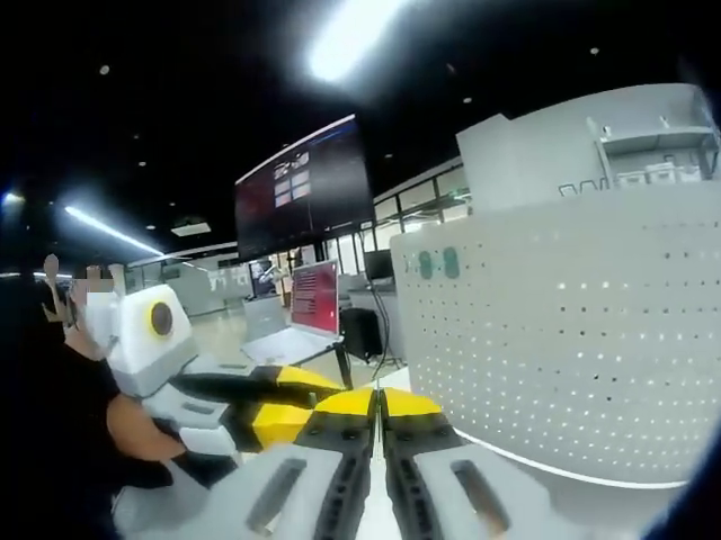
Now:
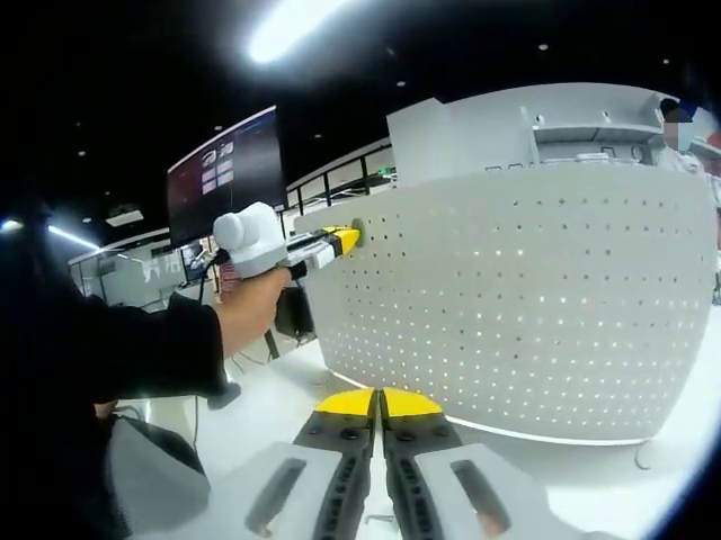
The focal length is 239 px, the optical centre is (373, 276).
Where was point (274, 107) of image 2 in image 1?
[352, 116]
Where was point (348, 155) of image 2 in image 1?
[420, 176]
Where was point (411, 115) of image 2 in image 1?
[480, 133]
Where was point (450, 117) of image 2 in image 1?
[517, 134]
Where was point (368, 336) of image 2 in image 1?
[478, 380]
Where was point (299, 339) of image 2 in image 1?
[368, 361]
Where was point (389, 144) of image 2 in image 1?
[460, 164]
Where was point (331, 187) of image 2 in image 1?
[404, 208]
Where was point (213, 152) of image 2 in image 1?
[285, 164]
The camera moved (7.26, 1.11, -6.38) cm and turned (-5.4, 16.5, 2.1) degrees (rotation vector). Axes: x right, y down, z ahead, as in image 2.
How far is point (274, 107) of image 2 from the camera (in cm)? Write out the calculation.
In image 1: (352, 116)
Lens distortion: too large to triangulate
Depth by eye ≈ 55.4 cm
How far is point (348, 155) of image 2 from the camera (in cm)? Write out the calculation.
In image 1: (420, 176)
Lens distortion: too large to triangulate
Depth by eye ≈ 403.4 cm
